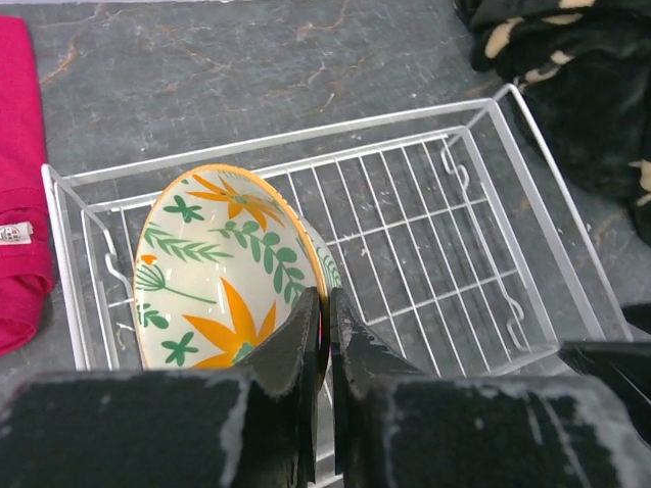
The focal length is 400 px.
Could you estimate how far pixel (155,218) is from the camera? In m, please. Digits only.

0.190

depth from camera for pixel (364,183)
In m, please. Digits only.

0.464

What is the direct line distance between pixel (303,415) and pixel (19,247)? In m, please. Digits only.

0.370

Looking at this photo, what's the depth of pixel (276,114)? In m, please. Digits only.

0.465

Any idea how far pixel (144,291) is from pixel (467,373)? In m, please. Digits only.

0.352

